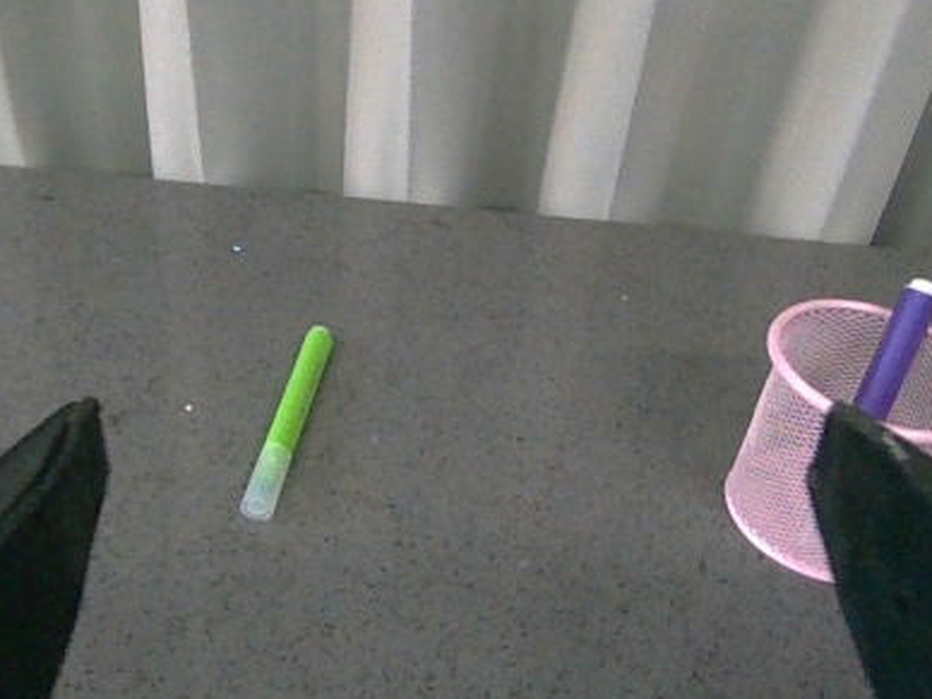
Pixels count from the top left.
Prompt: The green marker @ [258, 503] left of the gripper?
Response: yes

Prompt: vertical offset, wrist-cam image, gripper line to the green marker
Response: down 25.6 cm

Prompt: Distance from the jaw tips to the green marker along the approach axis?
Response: approx. 24.4 cm

